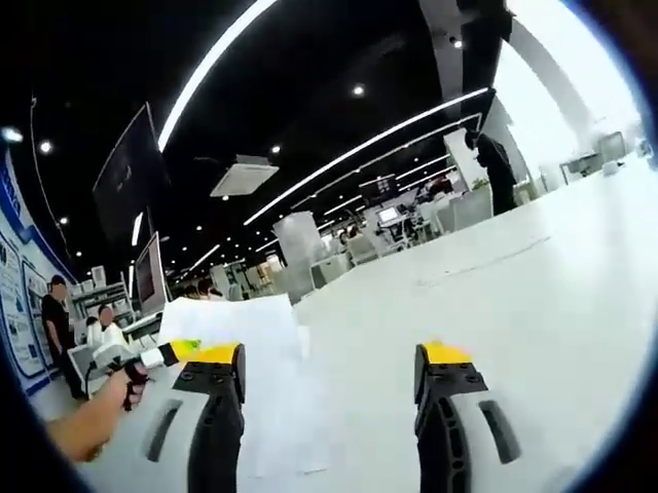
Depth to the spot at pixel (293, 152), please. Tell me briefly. Somewhere near 371cm.
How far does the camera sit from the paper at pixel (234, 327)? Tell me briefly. That's 30cm.
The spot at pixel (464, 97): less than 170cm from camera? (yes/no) No
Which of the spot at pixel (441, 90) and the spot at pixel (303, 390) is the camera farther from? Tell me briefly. The spot at pixel (441, 90).
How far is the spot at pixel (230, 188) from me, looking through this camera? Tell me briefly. Somewhere near 329cm.
